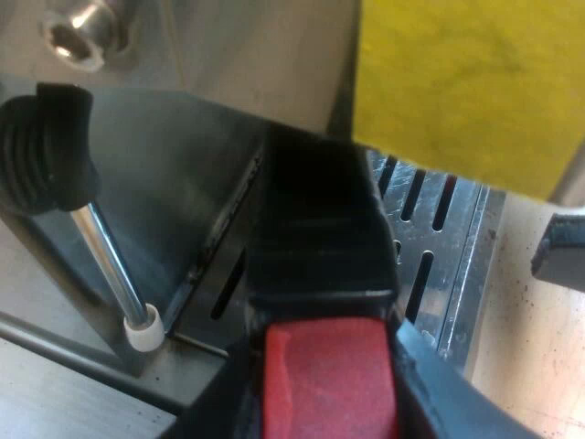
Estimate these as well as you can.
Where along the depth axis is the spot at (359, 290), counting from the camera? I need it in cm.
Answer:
Estimated at 10 cm.
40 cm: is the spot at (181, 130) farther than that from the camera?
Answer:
no
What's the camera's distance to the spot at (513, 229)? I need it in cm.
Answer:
I'd estimate 32 cm.
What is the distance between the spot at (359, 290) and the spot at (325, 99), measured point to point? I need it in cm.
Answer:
4 cm or so.
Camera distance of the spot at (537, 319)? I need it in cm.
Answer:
30 cm or so.
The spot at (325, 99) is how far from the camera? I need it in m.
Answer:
0.06 m, roughly.
